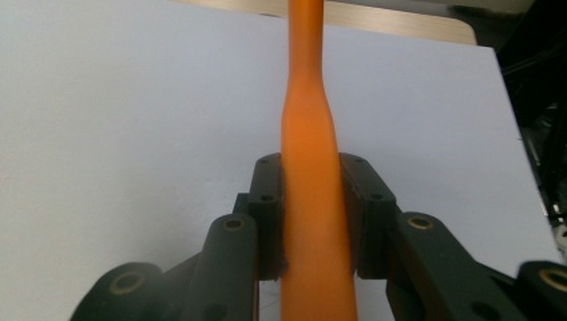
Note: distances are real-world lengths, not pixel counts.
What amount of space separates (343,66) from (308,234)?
218 millimetres

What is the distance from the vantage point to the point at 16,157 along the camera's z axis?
0.20 m

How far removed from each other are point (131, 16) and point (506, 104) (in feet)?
1.23

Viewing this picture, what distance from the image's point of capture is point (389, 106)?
0.24 m

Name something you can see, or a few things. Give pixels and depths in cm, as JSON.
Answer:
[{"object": "orange handle", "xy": [308, 201], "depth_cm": 9.1}]

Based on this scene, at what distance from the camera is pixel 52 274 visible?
0.15m

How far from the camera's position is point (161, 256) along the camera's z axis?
0.526 ft

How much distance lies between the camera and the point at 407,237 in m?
0.07

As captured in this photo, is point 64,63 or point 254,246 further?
point 64,63

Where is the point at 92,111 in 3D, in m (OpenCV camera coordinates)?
(-0.150, -0.038, 0.227)

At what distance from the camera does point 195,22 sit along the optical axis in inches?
12.26

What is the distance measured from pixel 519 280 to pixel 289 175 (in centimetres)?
6.5

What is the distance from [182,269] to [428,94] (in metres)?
0.24

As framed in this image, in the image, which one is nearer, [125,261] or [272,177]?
[272,177]

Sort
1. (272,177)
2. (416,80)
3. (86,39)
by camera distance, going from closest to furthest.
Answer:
1. (272,177)
2. (416,80)
3. (86,39)

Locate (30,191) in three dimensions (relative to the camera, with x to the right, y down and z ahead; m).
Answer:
(-0.161, 0.020, 0.183)

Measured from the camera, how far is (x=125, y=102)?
0.769 feet

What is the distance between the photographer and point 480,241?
0.17 m
